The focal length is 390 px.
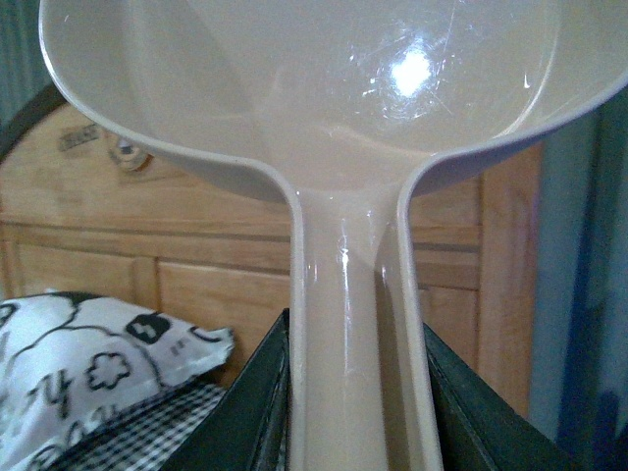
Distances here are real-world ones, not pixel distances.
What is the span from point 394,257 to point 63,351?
1.972ft

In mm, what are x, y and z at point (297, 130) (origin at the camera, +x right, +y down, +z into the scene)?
(-7, -49, 172)

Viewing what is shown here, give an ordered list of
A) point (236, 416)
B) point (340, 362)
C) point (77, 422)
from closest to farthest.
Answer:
point (236, 416), point (340, 362), point (77, 422)

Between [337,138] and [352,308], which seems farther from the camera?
[337,138]

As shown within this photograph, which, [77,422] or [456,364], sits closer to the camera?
[456,364]

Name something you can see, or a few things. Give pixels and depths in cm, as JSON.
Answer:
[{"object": "beige dustpan", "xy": [295, 88], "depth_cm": 17.7}]

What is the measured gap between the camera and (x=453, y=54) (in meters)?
0.170

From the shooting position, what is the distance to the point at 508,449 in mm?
61

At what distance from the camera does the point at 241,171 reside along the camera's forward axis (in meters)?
0.102

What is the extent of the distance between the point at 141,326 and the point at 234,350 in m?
0.163

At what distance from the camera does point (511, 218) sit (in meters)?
0.465

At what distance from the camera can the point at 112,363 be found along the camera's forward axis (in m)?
0.553

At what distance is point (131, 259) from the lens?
0.801m

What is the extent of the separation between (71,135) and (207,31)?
82.1 cm

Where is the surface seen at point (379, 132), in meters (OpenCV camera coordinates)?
(0.028, -0.046, 0.167)

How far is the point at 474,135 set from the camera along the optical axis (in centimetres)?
16.2

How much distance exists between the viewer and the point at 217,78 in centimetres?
18.2

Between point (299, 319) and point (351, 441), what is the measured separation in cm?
2.9
